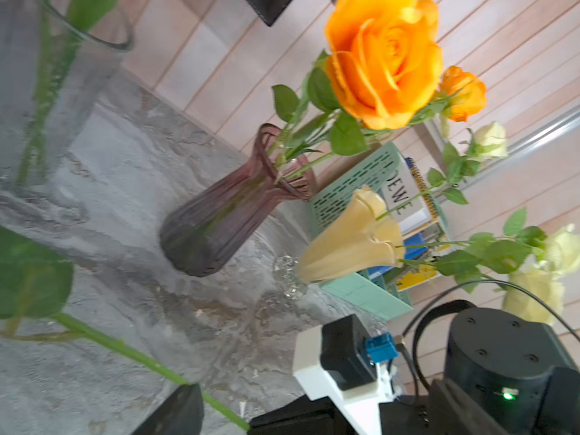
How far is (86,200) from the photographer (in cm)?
38.1

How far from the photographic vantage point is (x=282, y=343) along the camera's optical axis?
489 millimetres

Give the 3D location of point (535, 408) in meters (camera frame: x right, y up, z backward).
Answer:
(0.138, -0.100, -0.150)

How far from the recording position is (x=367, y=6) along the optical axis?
0.535ft

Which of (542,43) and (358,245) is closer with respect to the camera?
(358,245)

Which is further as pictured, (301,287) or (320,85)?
(301,287)

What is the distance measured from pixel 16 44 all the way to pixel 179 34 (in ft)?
1.164

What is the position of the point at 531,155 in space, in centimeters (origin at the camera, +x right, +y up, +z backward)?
(68.2, 16.2, -77.2)

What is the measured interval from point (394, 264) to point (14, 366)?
1.440ft

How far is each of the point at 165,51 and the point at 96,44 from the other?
37.2cm

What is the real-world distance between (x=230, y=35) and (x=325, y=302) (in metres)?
0.523

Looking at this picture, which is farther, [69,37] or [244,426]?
[244,426]

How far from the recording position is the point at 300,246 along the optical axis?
0.673 meters

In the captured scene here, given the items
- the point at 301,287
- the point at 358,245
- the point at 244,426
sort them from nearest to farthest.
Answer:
1. the point at 244,426
2. the point at 358,245
3. the point at 301,287

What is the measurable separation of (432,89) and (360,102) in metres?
0.043

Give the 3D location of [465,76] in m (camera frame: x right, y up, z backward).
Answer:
(0.239, 0.178, -0.382)

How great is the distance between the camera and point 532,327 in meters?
0.172

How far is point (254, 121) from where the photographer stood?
0.687 meters

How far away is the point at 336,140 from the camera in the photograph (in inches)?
10.07

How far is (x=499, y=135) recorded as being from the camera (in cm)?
54.3

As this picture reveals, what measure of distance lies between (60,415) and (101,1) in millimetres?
308

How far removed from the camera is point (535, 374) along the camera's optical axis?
0.146 m

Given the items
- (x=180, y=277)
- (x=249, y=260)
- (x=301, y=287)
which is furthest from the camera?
(x=301, y=287)
